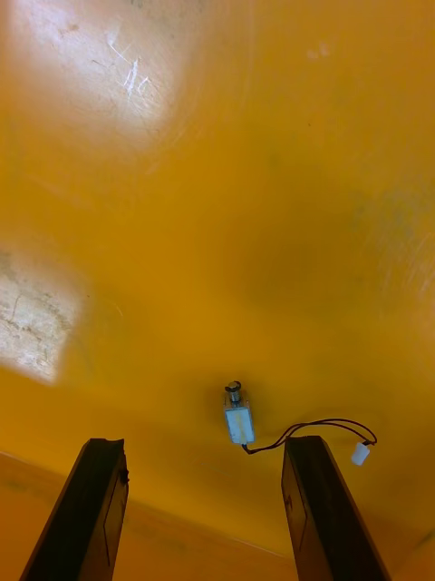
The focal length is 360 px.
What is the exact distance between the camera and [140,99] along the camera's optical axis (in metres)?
0.117

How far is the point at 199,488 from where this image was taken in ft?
0.589

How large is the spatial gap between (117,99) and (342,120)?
75 millimetres

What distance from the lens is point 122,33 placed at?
110 mm

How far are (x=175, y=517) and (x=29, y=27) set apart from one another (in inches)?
8.68

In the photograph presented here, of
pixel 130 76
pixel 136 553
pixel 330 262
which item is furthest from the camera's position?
pixel 136 553

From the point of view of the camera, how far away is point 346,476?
0.574 ft

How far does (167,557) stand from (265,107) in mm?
204

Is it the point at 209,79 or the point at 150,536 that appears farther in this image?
the point at 150,536

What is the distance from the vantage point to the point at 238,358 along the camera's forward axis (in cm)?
15.2

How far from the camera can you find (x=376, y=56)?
4.40 inches

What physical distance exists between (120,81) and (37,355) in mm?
113

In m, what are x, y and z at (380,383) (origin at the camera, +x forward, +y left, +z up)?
(0.155, -0.075, -0.045)

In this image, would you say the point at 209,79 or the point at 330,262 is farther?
the point at 330,262

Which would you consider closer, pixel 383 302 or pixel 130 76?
pixel 130 76

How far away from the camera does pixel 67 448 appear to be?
171 mm

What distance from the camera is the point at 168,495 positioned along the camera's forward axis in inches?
7.15

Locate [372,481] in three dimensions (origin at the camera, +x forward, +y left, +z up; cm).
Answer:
(17.6, -8.2, -10.0)

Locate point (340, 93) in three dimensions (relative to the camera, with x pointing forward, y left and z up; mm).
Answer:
(116, -43, 61)

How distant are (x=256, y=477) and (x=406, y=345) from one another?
0.316 feet

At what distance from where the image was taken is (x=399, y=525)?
0.614 ft

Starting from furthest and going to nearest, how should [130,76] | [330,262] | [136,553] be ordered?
[136,553], [330,262], [130,76]

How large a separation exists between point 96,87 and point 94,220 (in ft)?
0.144
